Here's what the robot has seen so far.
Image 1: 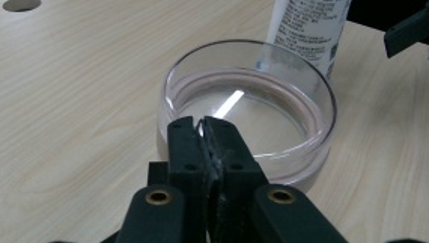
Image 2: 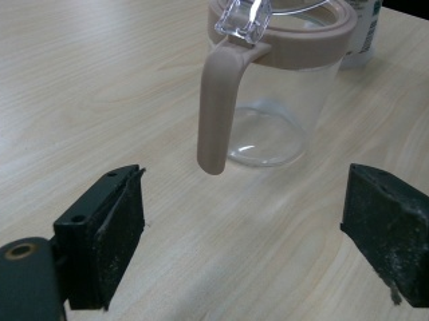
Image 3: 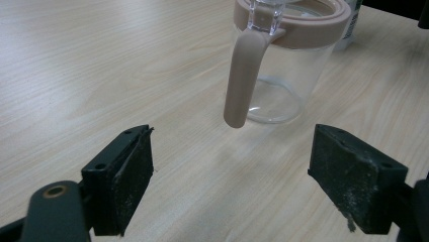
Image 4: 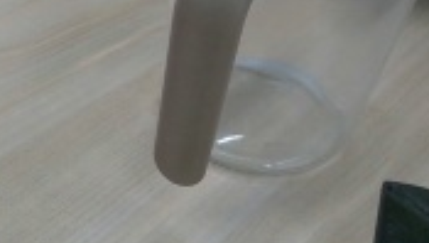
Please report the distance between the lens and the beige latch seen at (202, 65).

14 centimetres

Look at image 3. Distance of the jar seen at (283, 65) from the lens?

16 centimetres

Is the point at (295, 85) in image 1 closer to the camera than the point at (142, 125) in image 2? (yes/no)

yes

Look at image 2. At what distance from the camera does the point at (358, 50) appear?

28 centimetres

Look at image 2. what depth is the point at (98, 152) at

20 centimetres

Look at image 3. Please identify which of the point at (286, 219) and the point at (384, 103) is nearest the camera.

the point at (286, 219)

